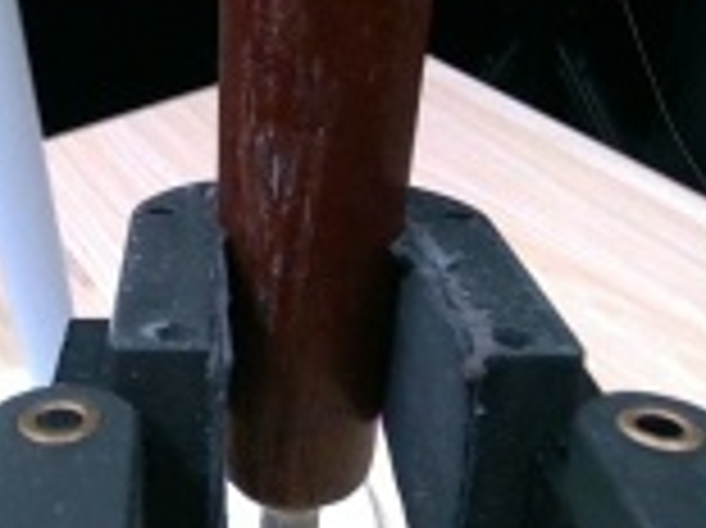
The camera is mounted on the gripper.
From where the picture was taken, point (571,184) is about 58.3 centimeters away.
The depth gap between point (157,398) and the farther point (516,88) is 142.4 centimeters.
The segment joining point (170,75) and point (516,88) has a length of 53.6 centimeters.
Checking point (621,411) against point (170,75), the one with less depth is point (621,411).
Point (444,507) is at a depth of 8.2 centimeters.
